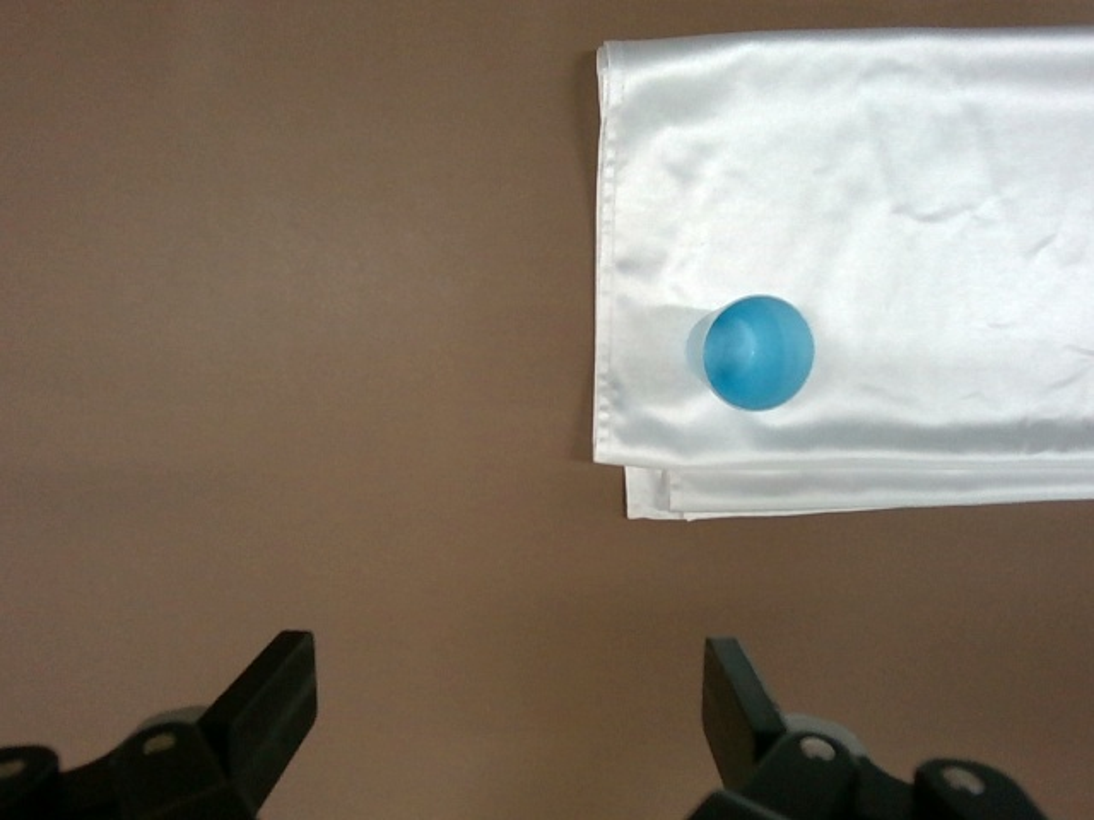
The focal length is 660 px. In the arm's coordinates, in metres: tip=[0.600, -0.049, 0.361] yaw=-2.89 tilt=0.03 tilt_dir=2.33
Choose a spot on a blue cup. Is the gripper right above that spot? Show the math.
Blue cup: at (758, 345)
Going straight down, the gripper lands at: (532, 443)
Error right in the image ≈ 0.151 m
Error up in the image ≈ 0.074 m
Image right, in the arm's axes = (cos(yaw), sin(yaw)) = (cos(-2.89), sin(-2.89)) = (-0.969, -0.249)
Image up, in the arm's axes = (-sin(yaw), cos(yaw)) = (0.249, -0.969)
Move = error right * image right + error up * image up = 0.151 * (-0.969, -0.249) + 0.074 * (0.249, -0.969) = (-0.128, -0.109) m
Goal = tip + move = (0.600, -0.049) + (-0.128, -0.109) = (0.472, -0.158) m
Length of the move = sqrt((-0.128)^2 + (-0.109)^2) = 0.168 m
Lined up (within 0.02 m)? 0.168 >= 0.02, so no
